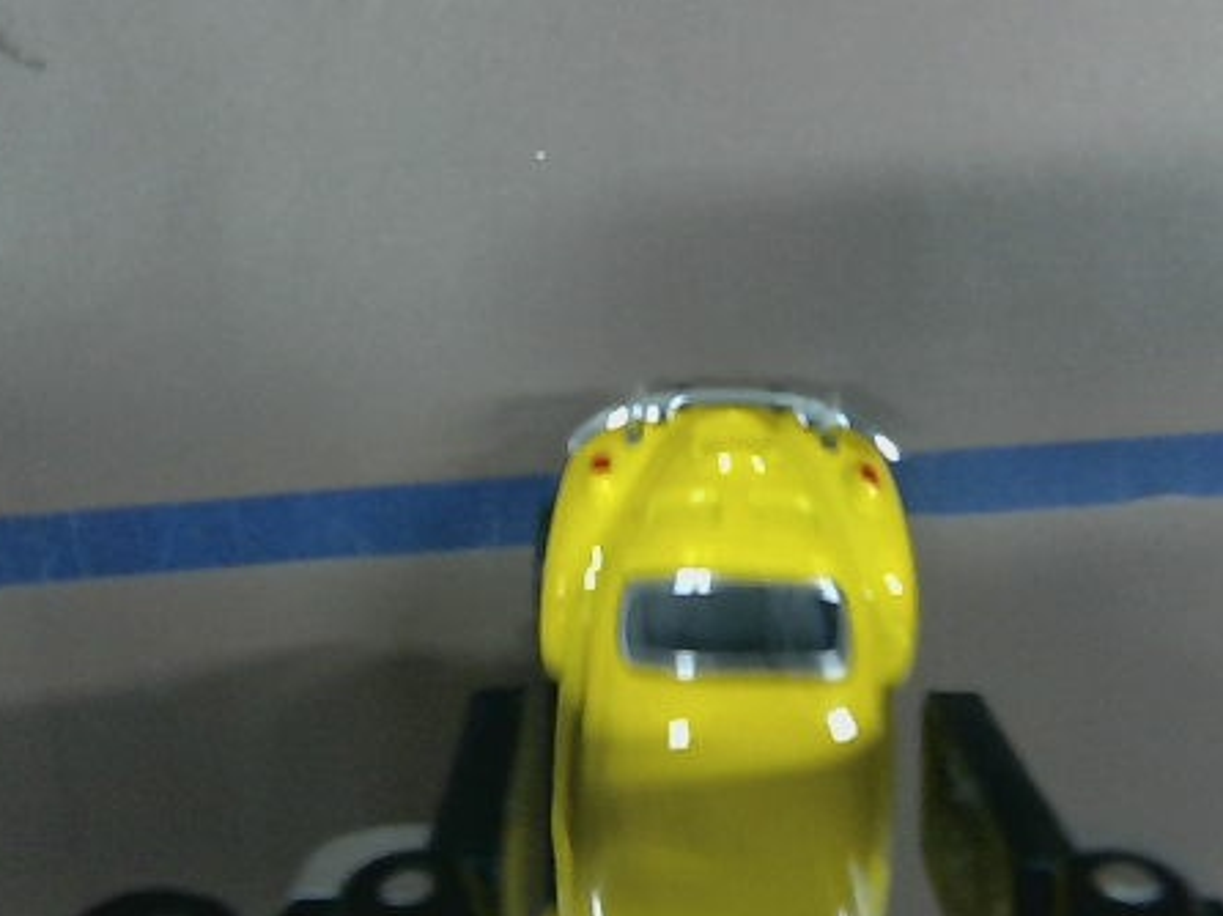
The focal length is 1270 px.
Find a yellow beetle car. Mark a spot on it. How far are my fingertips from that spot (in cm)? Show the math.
Where the fingertips would meet: at (723, 765), depth: about 16.0 cm
Yellow beetle car: at (730, 566), depth: about 15.2 cm
Ahead = object depth - fingertip depth = 15.2 - 16.0 = -0.8 cm
Right of the fingertips: about 0.0 cm
Down from the fingertips: about -2.7 cm
Straight-line distance = sqrt(ahead^2 + right^2 + down^2) = sqrt((-0.8)^2 + 0.0^2 + (-2.7)^2) = 2.8 cm
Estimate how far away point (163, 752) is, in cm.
18.1
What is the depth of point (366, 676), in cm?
18.2
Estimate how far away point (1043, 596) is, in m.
0.188
